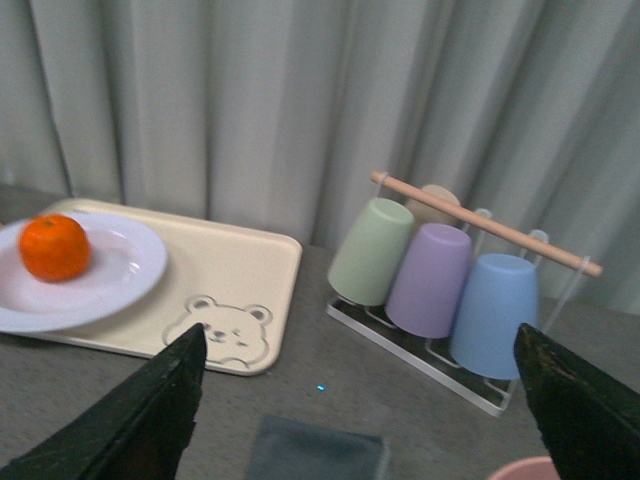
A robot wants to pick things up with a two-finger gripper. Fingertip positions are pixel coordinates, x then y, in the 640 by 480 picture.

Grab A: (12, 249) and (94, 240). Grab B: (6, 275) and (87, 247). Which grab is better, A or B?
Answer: A

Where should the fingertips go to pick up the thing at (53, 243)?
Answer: [[8, 255], [97, 239]]

